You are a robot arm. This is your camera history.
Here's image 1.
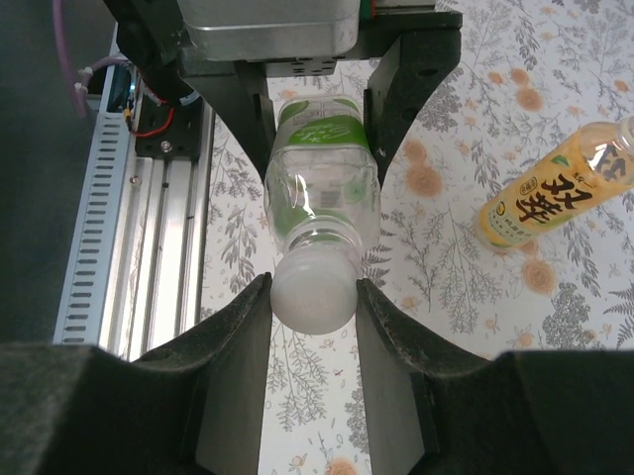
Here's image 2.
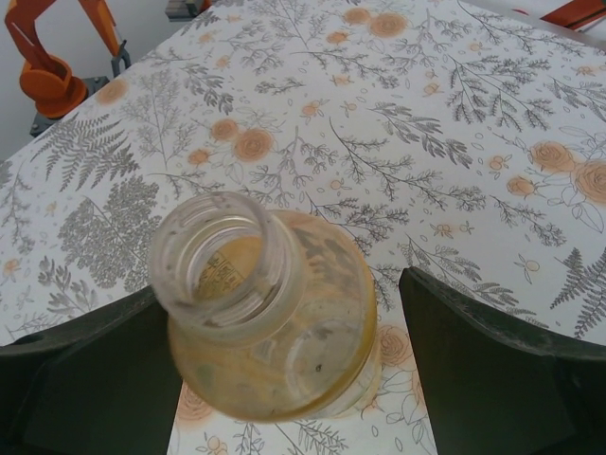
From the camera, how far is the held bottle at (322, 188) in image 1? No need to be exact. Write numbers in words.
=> Seventeen centimetres
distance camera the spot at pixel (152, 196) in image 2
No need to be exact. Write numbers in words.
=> Thirty-six centimetres
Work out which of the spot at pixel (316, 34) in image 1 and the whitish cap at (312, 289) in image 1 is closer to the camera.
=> The spot at pixel (316, 34) in image 1
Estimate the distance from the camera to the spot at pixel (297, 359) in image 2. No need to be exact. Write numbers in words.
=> Nine centimetres
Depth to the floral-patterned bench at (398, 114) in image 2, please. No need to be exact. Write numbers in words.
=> Thirty-five centimetres
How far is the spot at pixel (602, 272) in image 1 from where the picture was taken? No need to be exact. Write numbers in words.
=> Forty-six centimetres
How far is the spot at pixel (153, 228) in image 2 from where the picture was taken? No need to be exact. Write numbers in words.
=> Thirty-four centimetres
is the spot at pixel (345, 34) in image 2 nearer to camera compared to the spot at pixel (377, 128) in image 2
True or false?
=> False
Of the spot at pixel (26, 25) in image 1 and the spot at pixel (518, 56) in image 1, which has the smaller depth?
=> The spot at pixel (26, 25) in image 1
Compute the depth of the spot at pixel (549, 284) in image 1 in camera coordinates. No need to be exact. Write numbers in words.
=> Forty-five centimetres
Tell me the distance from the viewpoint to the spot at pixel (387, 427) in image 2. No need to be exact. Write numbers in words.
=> Twenty-three centimetres
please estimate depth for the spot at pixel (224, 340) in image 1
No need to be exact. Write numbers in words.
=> Nine centimetres
